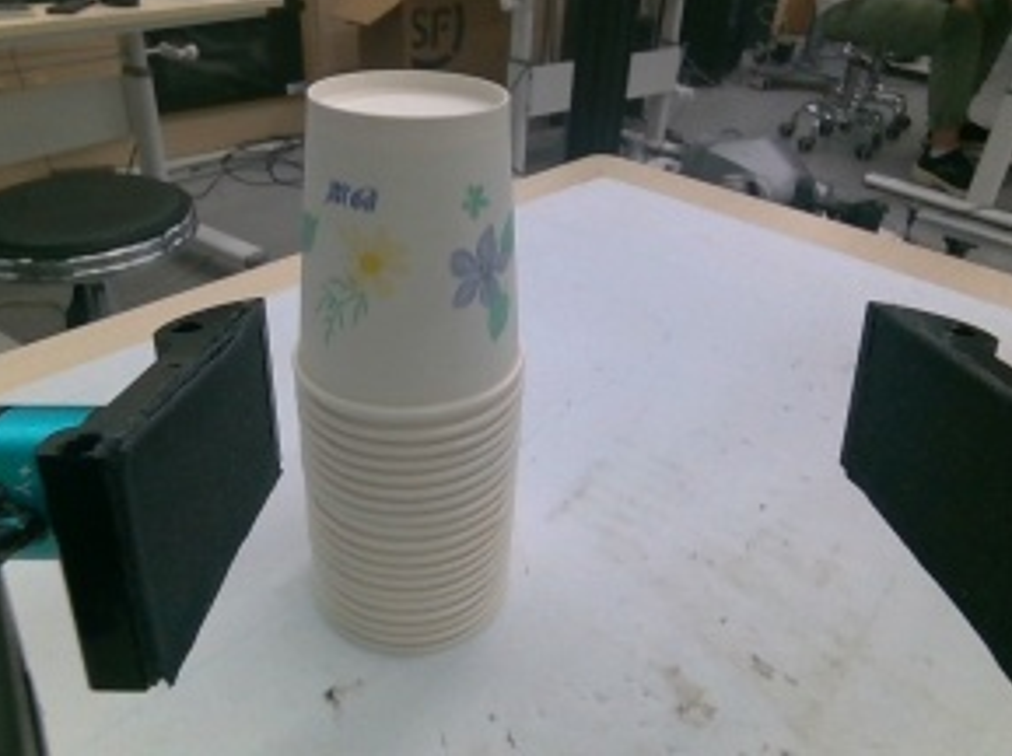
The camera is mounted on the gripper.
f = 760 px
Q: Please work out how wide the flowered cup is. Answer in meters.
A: Around 0.056 m
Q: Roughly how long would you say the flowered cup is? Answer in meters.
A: Around 0.093 m
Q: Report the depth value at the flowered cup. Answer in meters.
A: Around 0.201 m
